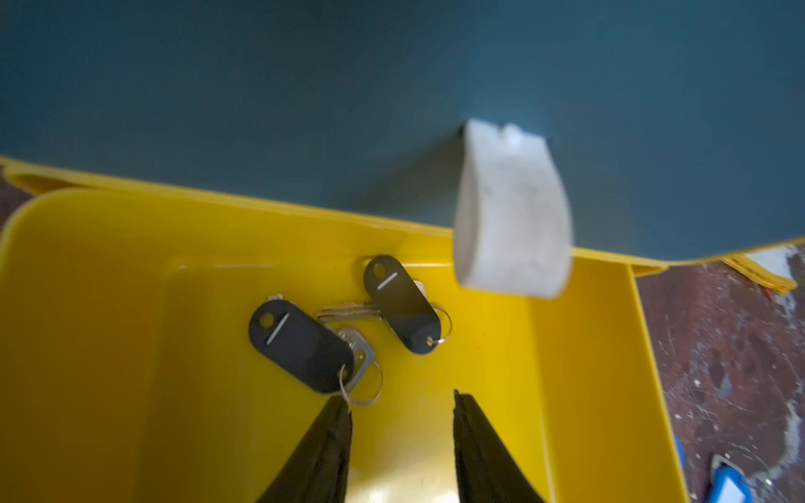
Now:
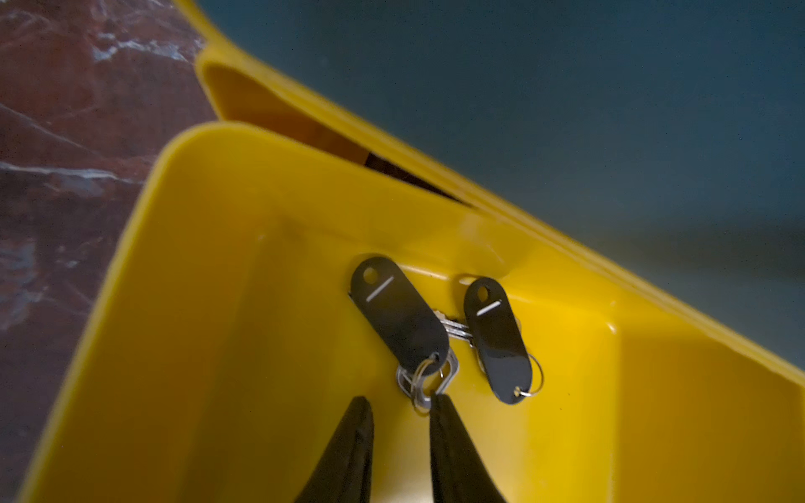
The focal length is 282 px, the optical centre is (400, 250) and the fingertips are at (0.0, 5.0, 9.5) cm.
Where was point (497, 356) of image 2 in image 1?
[406, 319]
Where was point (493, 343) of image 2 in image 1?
[400, 310]
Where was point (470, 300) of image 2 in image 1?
[369, 280]
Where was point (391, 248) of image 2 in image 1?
[290, 255]
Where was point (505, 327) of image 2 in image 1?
[406, 293]
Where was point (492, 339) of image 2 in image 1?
[398, 307]
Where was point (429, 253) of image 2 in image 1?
[327, 250]
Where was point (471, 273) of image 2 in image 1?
[368, 255]
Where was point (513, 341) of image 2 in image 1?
[417, 303]
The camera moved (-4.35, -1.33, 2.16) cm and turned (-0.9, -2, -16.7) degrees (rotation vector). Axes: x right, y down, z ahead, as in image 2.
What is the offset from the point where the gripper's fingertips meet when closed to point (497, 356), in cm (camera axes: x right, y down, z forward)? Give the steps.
Match in image 1: (406, 319)
Lens distortion: small
With the camera's turn undone = (406, 319) rotated by (0.9, 2, 16.7) degrees = (396, 315)
Parallax in x = 396 - 497 = -101 px
Pixels from centre = 396 - 400 = -4 px
Depth = (focal length × move right - pixels from centre × move ahead) / parallax = (282 × (-4.35) - (-4) × 2.16) / (-101) = (-1226.7 - (-8.64)) / (-101) = -1218.06 / (-101) = 12.1 cm
Right of the camera ≈ 4.2 cm
Down from the camera ≈ 4.3 cm
From the fingertips = (right, down, depth) - fingertips = (4.2, 4.3, 12.1) - (0.0, 5.0, 9.5) = (4.2, -0.7, 2.6) cm
Would the fingertips close on that exact spot? no
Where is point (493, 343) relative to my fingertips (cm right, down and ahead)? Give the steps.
Match in image 1: (400, 310)
Lens distortion: small
With the camera's turn undone = (400, 310) rotated by (0.9, 2, 16.7) degrees = (393, 304)
Parallax in x = 393 - 493 = -100 px
Pixels from centre = 393 - 400 = -7 px
Depth = (focal length × move right - pixels from centre × move ahead) / parallax = (282 × (-4.35) - (-7) × 2.16) / (-100) = (-1226.7 - (-15.12)) / (-100) = -1211.58 / (-100) = 12.1 cm
Right of the camera ≈ 4.0 cm
Down from the camera ≈ 3.8 cm
From the fingertips = (right, down, depth) - fingertips = (4.0, 3.8, 12.1) - (0.0, 5.0, 9.5) = (4.0, -1.2, 2.6) cm
Would the fingertips close on that exact spot? no
